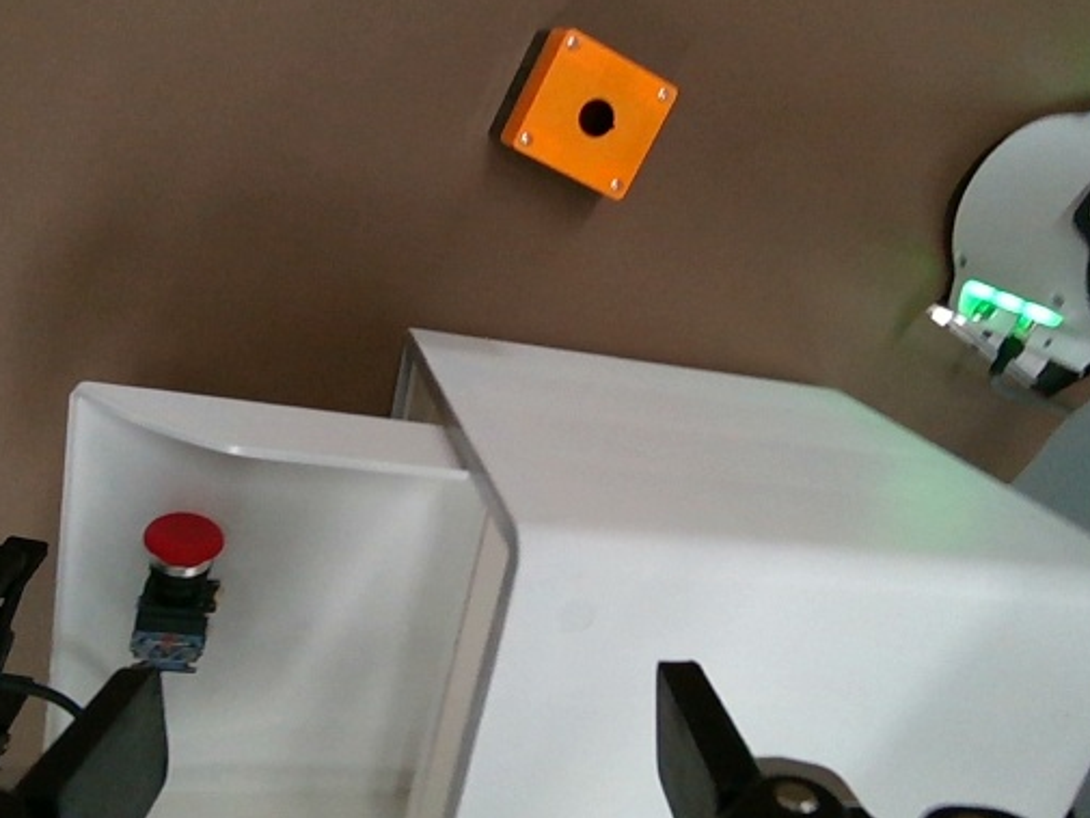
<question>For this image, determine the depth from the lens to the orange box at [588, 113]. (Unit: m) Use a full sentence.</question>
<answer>The estimated depth of the orange box at [588, 113] from the camera is 0.499 m.</answer>
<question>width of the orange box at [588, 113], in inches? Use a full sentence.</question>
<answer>The physical width of the orange box at [588, 113] comes out to 3.3 in.</answer>
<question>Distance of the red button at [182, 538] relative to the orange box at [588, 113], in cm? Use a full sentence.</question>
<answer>The 3D distance between the orange box at [588, 113] and the red button at [182, 538] comes to 33.0 cm.</answer>
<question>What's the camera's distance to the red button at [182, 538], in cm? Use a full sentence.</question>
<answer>The red button at [182, 538] has a depth from the camera of 41.1 cm.</answer>
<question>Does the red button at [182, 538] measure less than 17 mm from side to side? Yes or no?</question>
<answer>no</answer>
